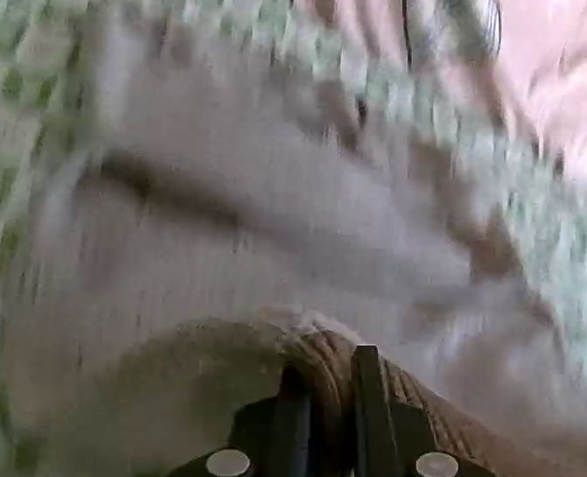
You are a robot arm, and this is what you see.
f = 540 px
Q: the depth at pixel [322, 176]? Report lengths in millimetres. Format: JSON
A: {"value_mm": 470}
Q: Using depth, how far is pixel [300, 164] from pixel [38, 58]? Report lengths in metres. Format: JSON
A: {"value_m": 0.235}
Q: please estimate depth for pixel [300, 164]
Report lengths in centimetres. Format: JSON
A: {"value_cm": 46.0}
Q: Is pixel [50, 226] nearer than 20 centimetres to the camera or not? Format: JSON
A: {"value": false}
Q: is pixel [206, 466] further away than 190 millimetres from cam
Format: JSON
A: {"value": false}
